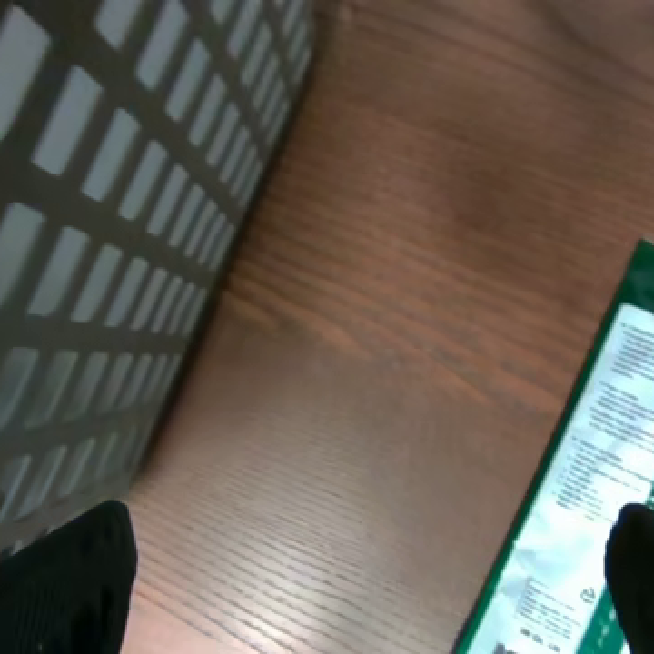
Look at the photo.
gap between jaw tips and the grey basket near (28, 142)? Give it in mm.
112 mm

